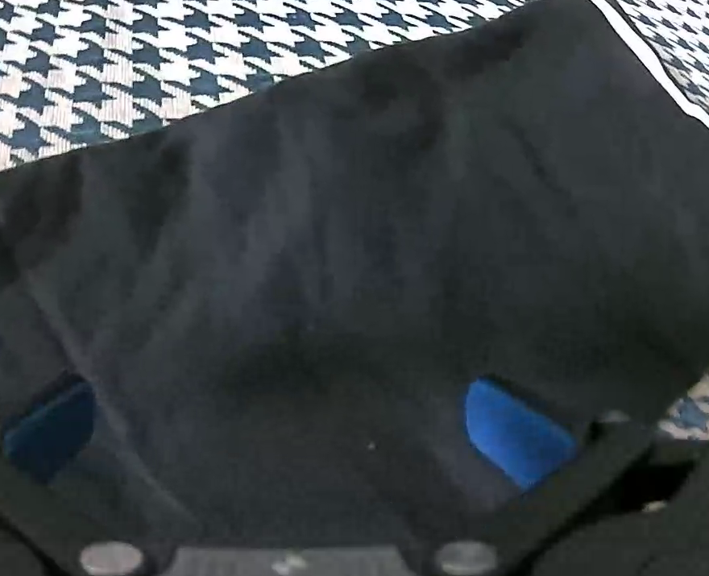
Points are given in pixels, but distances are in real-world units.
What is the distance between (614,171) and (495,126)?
0.059 m

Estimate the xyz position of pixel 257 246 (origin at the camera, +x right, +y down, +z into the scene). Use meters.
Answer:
(-0.031, -0.013, 0.194)

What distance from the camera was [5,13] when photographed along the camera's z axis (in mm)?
241

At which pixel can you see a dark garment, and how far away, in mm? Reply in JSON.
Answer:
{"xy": [354, 201], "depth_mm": 200}

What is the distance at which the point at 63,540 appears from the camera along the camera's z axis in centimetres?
6.3

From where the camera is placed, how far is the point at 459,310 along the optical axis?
0.198m

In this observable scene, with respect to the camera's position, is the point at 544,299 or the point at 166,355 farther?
the point at 544,299

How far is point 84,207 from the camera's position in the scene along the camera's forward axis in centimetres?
18.8

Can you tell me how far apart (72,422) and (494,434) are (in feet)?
0.295

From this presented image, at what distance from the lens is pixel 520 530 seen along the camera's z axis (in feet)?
0.232

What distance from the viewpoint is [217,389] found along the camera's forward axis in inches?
6.98

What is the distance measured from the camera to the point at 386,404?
0.184 metres

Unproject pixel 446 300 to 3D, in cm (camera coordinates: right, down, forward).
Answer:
(3.0, 0.4, 19.7)

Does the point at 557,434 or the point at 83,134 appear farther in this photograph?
the point at 83,134

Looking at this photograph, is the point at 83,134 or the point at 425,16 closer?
the point at 83,134

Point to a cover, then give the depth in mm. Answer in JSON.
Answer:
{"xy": [114, 39], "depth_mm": 243}

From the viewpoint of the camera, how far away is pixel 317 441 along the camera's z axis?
17.6 cm

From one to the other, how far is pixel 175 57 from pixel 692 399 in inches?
10.40

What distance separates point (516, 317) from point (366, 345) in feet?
0.179
